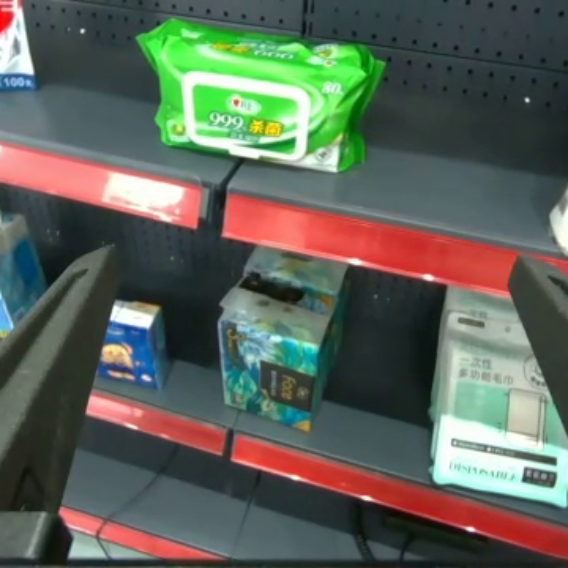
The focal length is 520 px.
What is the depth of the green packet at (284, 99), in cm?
45.9
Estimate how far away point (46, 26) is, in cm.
70.3
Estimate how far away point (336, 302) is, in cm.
65.0
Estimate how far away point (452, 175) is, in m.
0.497
